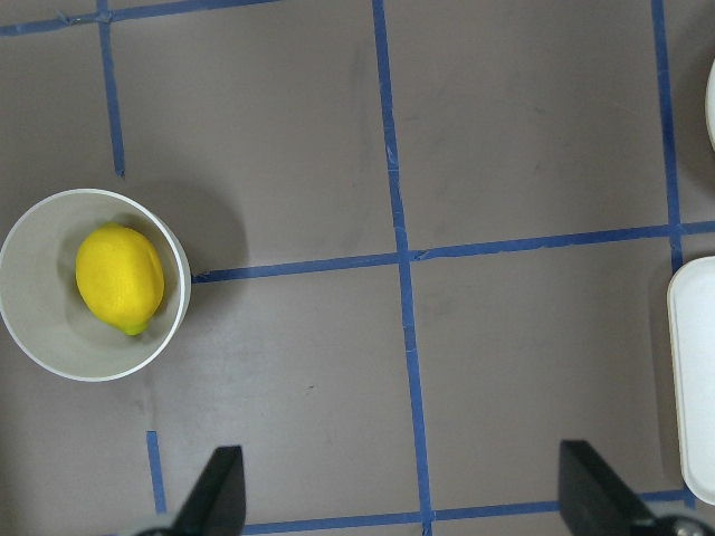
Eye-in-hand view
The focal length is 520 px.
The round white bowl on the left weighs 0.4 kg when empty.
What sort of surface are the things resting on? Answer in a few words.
A grey-brown surface with blue tape lines
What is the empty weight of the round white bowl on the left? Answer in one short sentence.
The bowl weighs 0.4 kg when empty.
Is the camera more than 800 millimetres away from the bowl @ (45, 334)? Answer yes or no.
No
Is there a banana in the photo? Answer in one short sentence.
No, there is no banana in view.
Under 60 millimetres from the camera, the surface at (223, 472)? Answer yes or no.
No
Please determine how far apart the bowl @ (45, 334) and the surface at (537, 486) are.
450 millimetres
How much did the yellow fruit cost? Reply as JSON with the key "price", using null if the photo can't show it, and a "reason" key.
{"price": null, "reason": "The photo doesn't show what the fruit cost."}
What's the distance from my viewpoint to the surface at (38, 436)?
488 millimetres
